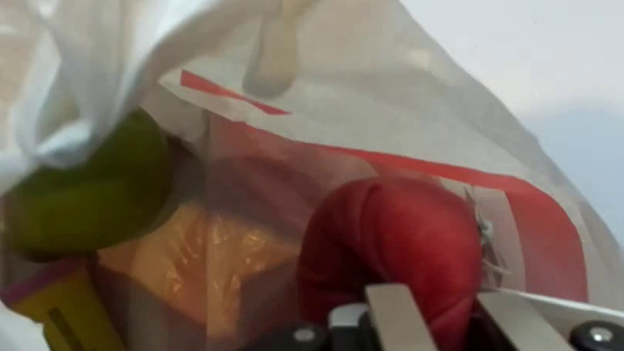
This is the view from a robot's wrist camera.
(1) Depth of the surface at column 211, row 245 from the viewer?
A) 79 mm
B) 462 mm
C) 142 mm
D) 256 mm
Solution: D
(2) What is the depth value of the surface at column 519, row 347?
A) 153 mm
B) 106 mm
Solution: B
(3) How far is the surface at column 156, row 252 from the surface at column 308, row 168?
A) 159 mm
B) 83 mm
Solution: B
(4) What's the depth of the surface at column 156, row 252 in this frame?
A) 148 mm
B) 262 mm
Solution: B
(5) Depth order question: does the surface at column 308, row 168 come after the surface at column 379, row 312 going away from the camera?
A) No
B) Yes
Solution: B
